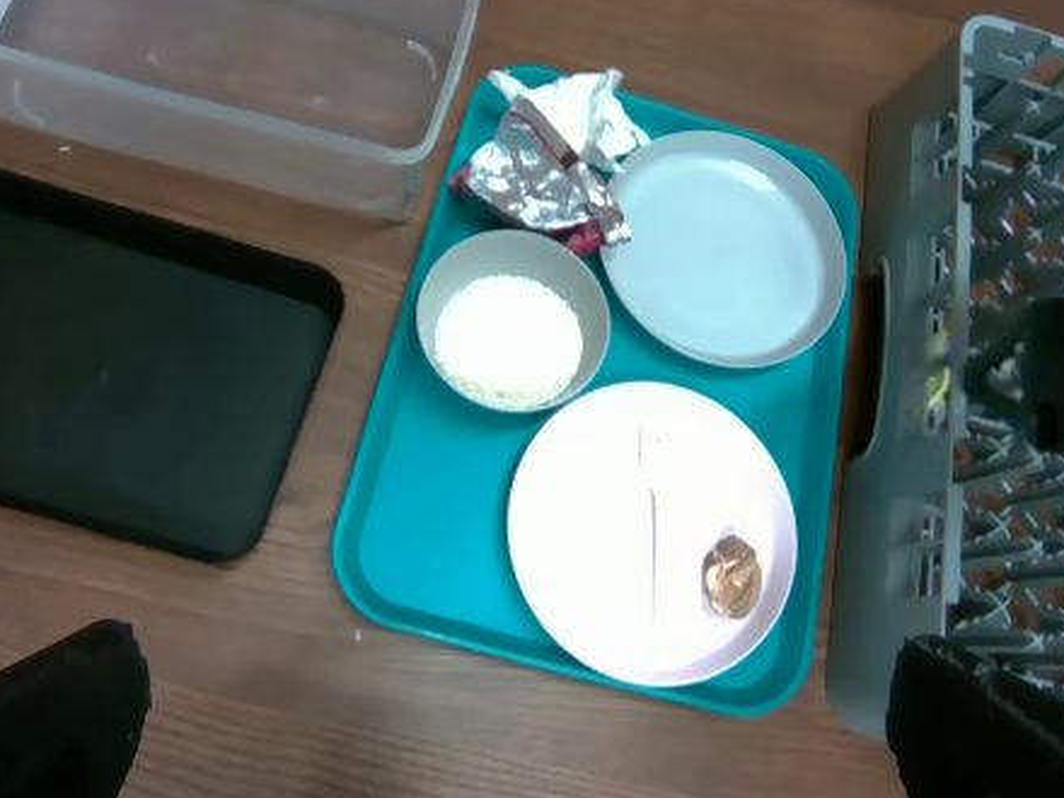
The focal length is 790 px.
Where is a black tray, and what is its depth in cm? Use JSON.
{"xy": [61, 347], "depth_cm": 48.2}
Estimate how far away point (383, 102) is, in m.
0.572
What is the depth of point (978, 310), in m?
0.581
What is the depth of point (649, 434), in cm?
51.9
